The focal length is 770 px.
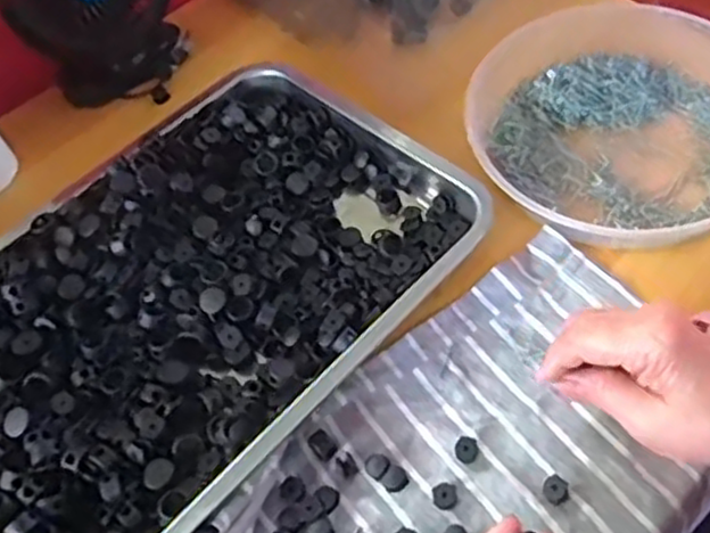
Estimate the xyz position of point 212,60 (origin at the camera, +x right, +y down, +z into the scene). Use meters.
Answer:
(-0.118, -0.178, 0.681)

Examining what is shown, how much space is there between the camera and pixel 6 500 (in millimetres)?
460

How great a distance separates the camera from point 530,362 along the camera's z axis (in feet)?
1.558

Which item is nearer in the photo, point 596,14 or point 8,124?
point 596,14

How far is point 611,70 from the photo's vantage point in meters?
0.576

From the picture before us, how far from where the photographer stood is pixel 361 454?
0.462 metres

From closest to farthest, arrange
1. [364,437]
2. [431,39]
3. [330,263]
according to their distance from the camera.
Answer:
[364,437]
[330,263]
[431,39]

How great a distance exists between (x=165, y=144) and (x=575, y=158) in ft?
0.975

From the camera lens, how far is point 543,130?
0.566 m

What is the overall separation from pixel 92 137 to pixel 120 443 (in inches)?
12.06

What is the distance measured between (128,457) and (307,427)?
0.099 meters

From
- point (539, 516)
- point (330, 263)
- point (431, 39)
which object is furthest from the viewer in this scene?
point (431, 39)

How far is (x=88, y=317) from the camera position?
0.534m

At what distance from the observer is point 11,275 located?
52.7cm

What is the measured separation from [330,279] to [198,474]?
143mm

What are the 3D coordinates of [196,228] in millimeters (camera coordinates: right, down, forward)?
(-106, -28, 556)

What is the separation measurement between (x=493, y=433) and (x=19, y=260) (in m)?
0.319

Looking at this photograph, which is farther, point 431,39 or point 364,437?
point 431,39

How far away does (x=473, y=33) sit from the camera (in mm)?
665

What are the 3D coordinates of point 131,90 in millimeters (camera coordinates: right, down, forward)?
(-182, -149, 675)

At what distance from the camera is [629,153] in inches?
21.61

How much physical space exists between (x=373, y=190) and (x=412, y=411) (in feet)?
0.576

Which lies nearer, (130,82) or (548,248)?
(548,248)
